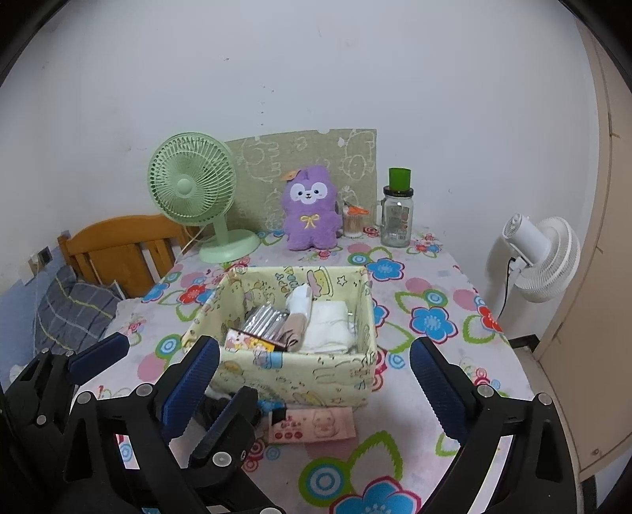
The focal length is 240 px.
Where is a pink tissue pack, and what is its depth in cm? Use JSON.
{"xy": [312, 425], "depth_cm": 22.1}
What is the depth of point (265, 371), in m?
0.213
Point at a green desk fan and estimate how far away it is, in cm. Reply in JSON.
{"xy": [193, 189], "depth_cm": 43.1}
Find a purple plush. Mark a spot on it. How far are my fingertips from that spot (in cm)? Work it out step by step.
Where the fingertips would meet: at (316, 338), depth ≈ 12.9 cm
Purple plush: at (312, 210), depth ≈ 55.7 cm
Forward = object depth - fingertip depth = 55.7 - 12.9 = 42.8 cm
Right of the fingertips ≈ -0.6 cm
Down from the fingertips ≈ -17.8 cm
Distance = √(forward² + right² + down²) = √(42.8² + (-0.6)² + (-17.8)²) = 46.4 cm
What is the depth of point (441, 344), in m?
0.306
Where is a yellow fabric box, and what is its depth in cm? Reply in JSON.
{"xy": [300, 375], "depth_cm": 21.0}
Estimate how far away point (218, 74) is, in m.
0.469
